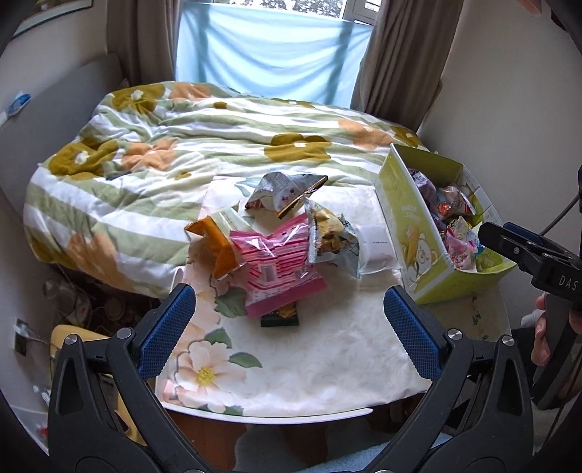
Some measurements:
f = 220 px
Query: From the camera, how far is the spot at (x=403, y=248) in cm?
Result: 37 centimetres
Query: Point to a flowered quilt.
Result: (x=182, y=138)
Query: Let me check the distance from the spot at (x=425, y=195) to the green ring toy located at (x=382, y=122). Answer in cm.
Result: No green ring toy in this image
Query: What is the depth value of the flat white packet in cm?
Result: 36 centimetres
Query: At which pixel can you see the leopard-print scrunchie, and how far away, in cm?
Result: Leopard-print scrunchie not found
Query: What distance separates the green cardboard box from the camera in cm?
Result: 34 centimetres
